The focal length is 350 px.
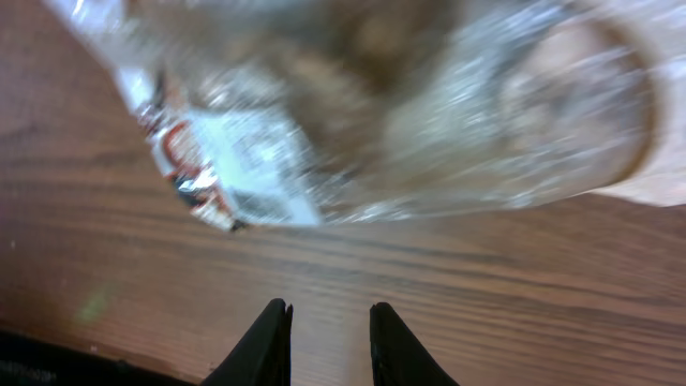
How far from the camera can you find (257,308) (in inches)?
8.21

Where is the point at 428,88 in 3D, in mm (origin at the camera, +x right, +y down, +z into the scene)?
(31, -37, 124)

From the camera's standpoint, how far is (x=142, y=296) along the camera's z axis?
0.222 metres

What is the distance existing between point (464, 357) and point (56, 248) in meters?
0.253

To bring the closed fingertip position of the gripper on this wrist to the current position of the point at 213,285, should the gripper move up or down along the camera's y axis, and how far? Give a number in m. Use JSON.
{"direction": "down", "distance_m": 0.021}

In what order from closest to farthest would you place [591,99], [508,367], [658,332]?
[591,99] < [658,332] < [508,367]

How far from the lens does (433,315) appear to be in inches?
7.37

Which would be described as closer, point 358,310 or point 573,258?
point 573,258

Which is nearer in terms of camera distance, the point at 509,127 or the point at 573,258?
the point at 509,127

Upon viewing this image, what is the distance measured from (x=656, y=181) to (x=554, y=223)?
1.45 inches

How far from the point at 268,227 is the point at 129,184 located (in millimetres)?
73

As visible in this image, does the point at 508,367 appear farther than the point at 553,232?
Yes

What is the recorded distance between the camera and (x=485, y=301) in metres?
0.176

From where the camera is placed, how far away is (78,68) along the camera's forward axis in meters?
0.142

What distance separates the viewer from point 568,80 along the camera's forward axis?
0.116 metres

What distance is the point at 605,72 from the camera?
4.43 inches

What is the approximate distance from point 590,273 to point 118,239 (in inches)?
9.55

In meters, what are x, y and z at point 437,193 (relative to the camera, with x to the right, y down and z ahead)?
(0.040, 0.001, 0.143)

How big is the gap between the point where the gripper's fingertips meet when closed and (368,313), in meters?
0.107

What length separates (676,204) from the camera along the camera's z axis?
13.2 centimetres

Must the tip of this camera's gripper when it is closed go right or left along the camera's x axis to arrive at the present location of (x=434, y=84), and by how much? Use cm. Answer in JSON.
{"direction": "right", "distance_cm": 3.4}

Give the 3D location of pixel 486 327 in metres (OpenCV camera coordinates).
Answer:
(0.079, 0.073, 0.186)

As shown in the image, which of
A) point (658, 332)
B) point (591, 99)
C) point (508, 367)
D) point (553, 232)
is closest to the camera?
point (591, 99)

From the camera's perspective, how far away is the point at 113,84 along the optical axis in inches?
5.64

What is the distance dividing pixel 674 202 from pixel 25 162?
0.958 ft

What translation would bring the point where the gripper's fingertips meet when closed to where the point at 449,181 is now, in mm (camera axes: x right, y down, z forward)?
(44, -39, 45)

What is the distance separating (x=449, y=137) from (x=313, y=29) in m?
0.063
